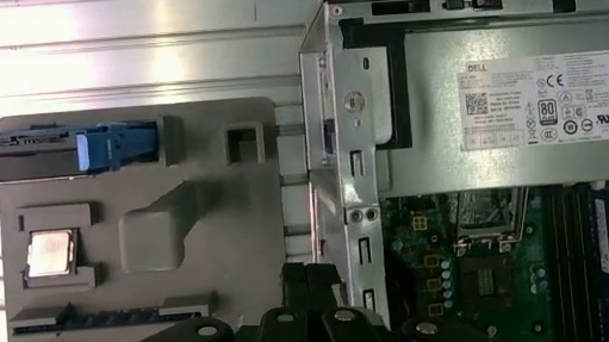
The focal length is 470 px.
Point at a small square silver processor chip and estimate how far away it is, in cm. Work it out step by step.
Pixel: (53, 247)
Edges: (28, 253), (74, 253)
Span in the image = 74 - 28 = 46 px
Real span ~ 3.5 cm
Depth = focal length * real span / span in the image = 470 * 3.5 / 46 = 35.8 cm
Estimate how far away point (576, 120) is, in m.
0.223
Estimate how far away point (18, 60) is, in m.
0.378
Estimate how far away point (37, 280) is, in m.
0.353
